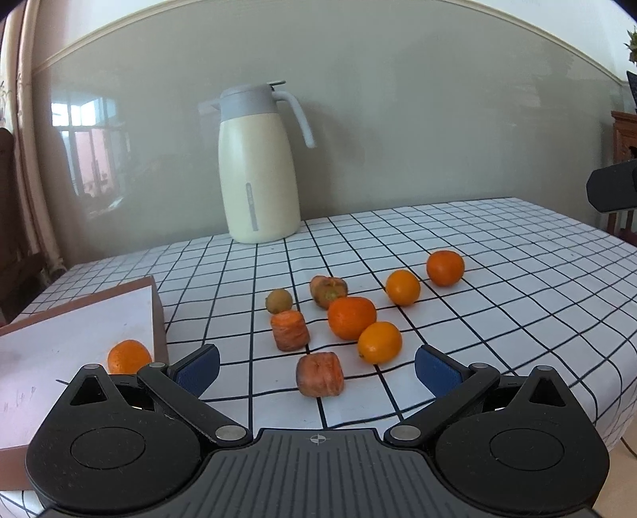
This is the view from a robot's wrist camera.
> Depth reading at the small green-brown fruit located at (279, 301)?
approximately 11.1 inches
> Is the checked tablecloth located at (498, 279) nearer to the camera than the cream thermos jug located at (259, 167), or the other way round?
the checked tablecloth
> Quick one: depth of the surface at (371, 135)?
approximately 23.0 inches
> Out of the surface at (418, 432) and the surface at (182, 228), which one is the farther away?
the surface at (182, 228)
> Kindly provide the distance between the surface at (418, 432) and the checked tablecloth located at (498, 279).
approximately 12.2 inches
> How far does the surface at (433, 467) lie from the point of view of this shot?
approximately 1.9 inches
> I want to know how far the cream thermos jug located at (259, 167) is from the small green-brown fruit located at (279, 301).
approximately 10.4 inches
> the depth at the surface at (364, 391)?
approximately 7.6 inches
